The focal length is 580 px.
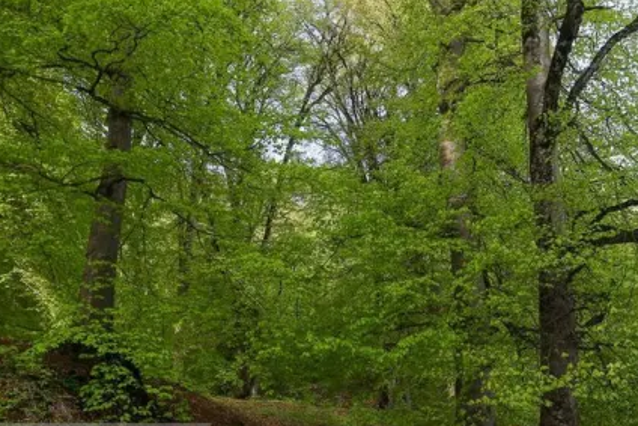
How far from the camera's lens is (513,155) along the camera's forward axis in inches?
451

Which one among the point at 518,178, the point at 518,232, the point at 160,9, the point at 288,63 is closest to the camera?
the point at 160,9

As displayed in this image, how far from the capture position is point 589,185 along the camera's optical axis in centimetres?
911

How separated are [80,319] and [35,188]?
6.45 ft

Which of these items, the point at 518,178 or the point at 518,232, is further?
the point at 518,178

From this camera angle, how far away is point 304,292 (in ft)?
32.0

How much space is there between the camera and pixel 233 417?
1409 centimetres

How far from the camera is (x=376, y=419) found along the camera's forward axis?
1114cm

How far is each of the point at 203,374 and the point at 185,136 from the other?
13.1ft

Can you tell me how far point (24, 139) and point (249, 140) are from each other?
3.44 meters

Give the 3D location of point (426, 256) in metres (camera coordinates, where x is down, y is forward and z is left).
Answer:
(0.83, 10.70, -2.04)

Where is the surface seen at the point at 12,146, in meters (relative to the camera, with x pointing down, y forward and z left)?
(-0.86, 8.40, 4.09)

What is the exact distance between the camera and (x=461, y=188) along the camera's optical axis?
10217 millimetres

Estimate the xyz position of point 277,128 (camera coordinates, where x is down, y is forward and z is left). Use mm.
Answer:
(-1405, 10103, 664)

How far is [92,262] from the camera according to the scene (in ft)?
30.7

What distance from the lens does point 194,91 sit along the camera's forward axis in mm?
9336

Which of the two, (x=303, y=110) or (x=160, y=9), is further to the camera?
(x=303, y=110)

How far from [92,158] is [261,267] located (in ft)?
8.97

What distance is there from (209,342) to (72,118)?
668 cm

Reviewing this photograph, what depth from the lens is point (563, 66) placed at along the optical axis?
9.82 m

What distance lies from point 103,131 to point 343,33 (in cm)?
966

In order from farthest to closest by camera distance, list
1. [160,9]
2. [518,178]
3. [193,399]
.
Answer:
[193,399] → [518,178] → [160,9]
